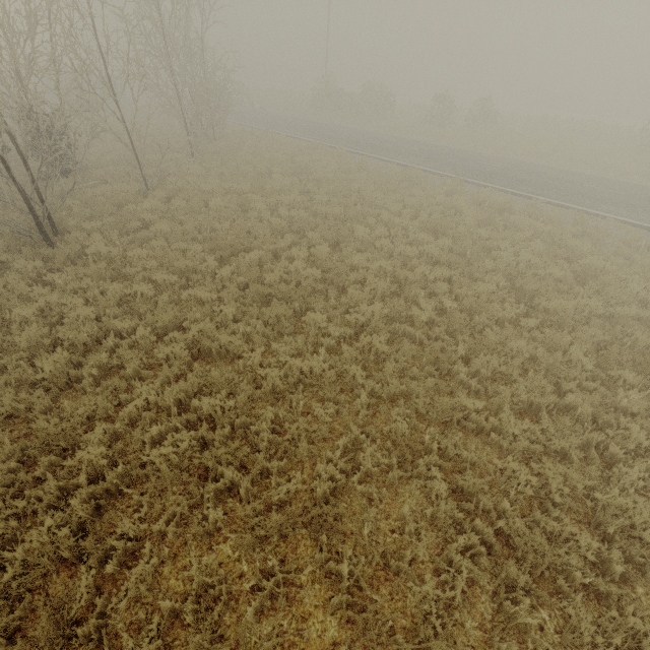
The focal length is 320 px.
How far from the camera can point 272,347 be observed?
6.66 m

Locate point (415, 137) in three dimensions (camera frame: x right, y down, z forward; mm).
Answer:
(7573, -15612, 27078)

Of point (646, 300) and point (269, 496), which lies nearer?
point (269, 496)

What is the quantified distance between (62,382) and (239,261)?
5106 mm

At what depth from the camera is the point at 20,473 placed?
4.43 meters

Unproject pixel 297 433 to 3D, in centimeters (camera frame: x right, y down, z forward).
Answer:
(-44, 168, 506)

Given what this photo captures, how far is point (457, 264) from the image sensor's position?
30.7ft

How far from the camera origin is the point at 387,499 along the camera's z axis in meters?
4.68

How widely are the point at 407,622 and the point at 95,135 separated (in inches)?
757

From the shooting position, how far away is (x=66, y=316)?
7289mm

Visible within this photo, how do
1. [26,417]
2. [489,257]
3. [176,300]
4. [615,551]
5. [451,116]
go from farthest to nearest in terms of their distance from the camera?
[451,116] > [489,257] > [176,300] > [26,417] > [615,551]

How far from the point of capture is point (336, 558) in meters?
4.02

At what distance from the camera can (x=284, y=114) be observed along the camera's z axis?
114 ft

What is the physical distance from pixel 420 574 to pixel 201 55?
25.9m

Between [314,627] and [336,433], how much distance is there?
8.01ft

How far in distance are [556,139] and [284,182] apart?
26065 mm

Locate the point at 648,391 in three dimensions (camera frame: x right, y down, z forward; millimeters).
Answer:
(5832, 1199, 5859)

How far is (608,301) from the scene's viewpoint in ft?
27.3

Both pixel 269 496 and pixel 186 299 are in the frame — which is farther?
pixel 186 299

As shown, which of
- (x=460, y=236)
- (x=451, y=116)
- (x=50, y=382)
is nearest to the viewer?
(x=50, y=382)

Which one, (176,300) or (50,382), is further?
(176,300)

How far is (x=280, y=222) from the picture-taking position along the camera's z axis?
446 inches
